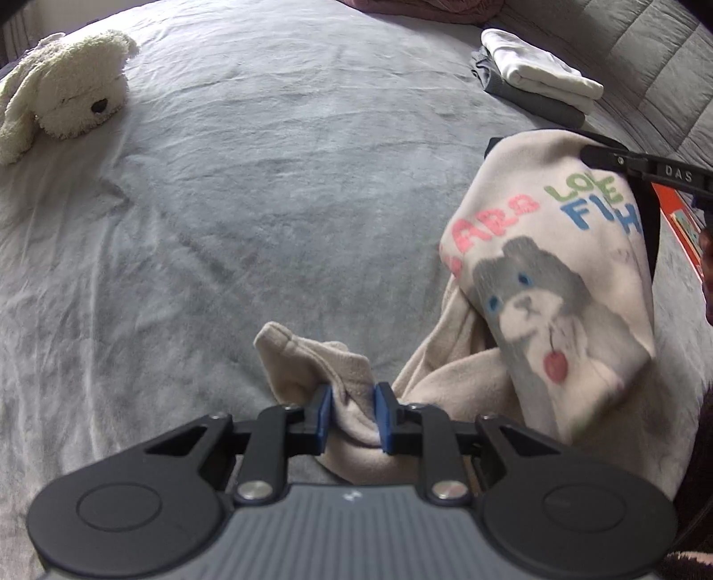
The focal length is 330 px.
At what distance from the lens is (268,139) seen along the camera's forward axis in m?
0.25

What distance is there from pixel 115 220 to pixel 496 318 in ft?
0.84

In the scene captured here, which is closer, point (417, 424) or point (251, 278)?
point (417, 424)

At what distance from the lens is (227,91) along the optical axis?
0.936 feet

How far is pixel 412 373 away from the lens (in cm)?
16.8

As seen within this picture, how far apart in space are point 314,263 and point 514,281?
115mm

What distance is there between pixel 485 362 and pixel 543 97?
488 millimetres

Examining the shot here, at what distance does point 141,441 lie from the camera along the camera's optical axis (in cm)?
13.5

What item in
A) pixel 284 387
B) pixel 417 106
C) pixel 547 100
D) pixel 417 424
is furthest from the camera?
pixel 547 100

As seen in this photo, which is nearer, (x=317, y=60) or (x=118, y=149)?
(x=118, y=149)

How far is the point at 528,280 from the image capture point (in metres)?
0.15

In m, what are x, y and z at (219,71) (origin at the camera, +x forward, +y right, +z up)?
(0.309, -0.164, 0.302)

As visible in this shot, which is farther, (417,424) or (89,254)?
(89,254)

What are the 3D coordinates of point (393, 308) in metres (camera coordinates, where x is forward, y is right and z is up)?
(0.196, 0.025, 0.004)

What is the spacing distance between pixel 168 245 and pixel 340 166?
14.3cm

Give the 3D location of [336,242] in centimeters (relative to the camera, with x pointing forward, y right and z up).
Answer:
(21.0, -1.0, 4.6)

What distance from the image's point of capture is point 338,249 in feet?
0.68

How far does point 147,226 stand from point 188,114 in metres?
0.15

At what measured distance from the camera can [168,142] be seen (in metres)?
0.24

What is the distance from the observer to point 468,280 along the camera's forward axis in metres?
0.17

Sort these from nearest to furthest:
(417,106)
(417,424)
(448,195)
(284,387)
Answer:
1. (417,424)
2. (284,387)
3. (448,195)
4. (417,106)

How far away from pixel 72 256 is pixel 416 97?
1.267 feet

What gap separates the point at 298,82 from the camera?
1.016ft
